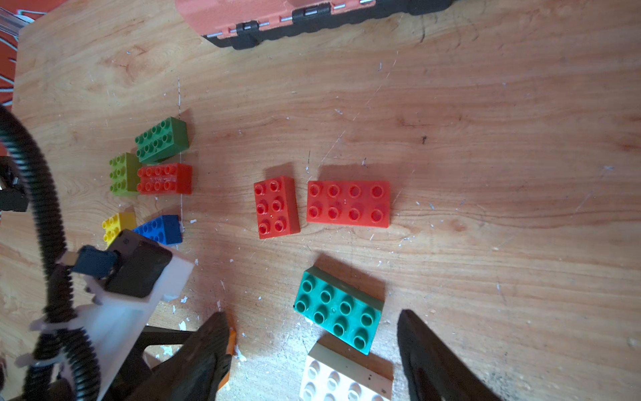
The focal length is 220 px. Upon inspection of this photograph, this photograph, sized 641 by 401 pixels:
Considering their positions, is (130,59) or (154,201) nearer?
(154,201)

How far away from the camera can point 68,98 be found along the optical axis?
0.412 meters

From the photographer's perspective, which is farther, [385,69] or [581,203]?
[385,69]

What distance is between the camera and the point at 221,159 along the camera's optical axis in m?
0.252

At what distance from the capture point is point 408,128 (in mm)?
175

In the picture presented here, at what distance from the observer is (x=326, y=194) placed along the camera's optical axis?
17.9 cm

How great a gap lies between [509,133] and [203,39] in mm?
324

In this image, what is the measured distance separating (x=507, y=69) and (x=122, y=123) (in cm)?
45.8

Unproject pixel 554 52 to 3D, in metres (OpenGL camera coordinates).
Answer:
(0.153, 0.085, -0.143)

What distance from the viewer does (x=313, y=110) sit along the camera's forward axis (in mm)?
209

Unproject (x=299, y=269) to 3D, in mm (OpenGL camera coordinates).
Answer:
(-14, -62, -205)

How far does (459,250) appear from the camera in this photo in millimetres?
157

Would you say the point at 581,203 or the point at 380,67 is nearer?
the point at 581,203

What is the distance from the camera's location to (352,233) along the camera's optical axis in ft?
0.617

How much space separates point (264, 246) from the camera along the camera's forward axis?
0.222m

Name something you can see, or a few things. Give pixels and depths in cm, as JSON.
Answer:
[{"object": "dark green brick", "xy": [338, 310], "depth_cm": 16.9}, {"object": "red bricks", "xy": [348, 204], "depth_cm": 17.1}, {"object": "white brick", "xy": [343, 378], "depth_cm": 16.4}]

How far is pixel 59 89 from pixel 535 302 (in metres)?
0.733

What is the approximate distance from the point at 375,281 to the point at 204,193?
0.204m
